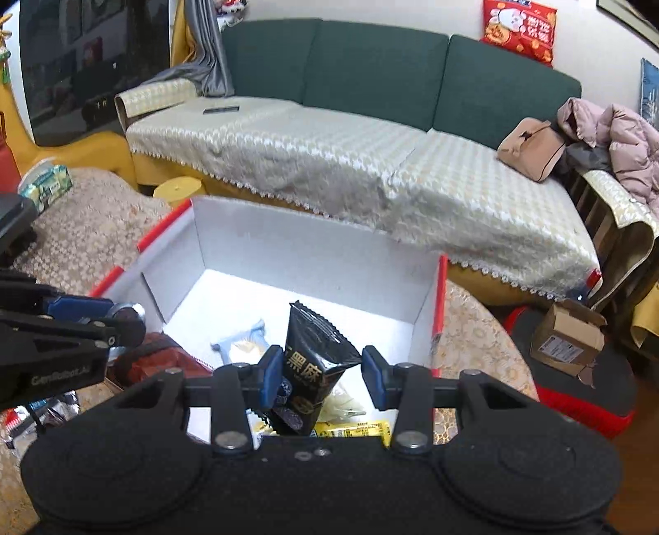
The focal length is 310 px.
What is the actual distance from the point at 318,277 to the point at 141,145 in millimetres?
1296

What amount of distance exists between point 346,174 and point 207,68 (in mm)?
1203

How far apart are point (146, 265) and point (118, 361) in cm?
10.1

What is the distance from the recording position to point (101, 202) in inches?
19.87

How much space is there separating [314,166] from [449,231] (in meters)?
0.420

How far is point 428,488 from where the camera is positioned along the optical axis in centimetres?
4.3

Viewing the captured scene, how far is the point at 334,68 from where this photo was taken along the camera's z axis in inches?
45.89

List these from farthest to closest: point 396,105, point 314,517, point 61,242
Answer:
1. point 396,105
2. point 61,242
3. point 314,517

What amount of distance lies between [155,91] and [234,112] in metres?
0.526

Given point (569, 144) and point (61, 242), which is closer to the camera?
point (61, 242)

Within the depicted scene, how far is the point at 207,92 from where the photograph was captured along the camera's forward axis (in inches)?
54.23

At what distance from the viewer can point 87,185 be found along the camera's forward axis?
1.852 ft

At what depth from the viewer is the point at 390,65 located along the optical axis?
1.065 m

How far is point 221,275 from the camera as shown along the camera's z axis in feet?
1.227

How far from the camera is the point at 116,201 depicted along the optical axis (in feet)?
1.655

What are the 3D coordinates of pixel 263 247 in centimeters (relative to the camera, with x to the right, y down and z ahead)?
(-6.5, -3.6, 32.7)

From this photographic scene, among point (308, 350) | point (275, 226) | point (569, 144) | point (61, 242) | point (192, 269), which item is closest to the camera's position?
point (308, 350)

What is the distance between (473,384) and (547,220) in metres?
0.831

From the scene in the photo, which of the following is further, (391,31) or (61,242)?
(391,31)

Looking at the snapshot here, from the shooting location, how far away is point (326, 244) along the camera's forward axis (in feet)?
0.984

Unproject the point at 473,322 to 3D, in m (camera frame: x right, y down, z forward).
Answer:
(0.185, 0.052, 0.347)

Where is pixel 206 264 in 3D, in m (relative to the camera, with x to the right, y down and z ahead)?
(-0.150, -0.020, 0.373)
